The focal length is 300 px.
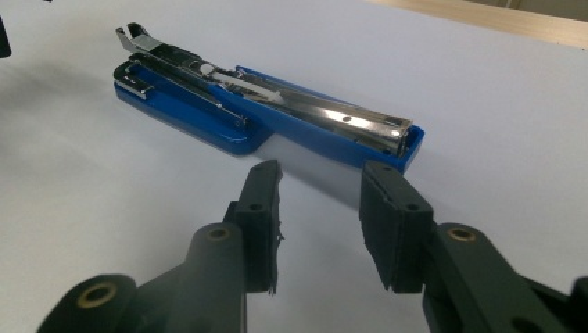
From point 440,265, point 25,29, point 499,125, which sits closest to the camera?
point 440,265

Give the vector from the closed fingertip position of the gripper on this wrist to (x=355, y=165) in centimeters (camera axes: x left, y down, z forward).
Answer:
(-1.9, -0.7, 2.5)

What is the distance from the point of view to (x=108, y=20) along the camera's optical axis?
12.44 inches

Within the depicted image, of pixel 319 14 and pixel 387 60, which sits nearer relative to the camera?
pixel 387 60

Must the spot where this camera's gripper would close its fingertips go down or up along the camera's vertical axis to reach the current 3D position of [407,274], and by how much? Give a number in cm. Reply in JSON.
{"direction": "down", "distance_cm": 2.0}

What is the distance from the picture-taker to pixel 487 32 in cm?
24.5

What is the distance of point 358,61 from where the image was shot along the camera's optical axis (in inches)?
9.07

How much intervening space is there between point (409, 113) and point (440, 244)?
5.53 inches

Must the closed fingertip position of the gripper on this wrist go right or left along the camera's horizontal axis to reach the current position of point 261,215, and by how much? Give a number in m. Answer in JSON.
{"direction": "left", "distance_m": 0.017}

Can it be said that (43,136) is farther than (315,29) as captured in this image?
No

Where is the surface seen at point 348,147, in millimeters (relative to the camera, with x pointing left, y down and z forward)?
(-24, -8, 132)

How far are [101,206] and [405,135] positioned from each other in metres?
0.156

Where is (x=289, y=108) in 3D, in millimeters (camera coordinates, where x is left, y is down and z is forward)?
(2, -28, 149)

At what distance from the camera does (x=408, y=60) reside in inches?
8.94

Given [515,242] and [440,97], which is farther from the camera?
[440,97]

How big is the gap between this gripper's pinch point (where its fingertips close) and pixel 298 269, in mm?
43

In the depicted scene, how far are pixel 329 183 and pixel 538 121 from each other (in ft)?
0.433

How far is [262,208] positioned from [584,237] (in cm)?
14.6

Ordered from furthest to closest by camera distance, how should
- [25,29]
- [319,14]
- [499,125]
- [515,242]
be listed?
[25,29] → [319,14] → [499,125] → [515,242]

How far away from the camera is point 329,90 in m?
0.210

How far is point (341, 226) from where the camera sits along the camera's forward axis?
14.2 cm

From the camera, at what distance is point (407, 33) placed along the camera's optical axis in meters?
0.252

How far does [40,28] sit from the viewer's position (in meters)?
0.315

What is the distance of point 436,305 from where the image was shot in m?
0.066

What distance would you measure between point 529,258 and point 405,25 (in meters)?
0.211

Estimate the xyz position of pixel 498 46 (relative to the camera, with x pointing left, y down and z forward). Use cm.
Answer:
(-15.8, -9.2, 23.1)

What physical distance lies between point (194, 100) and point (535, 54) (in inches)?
9.68
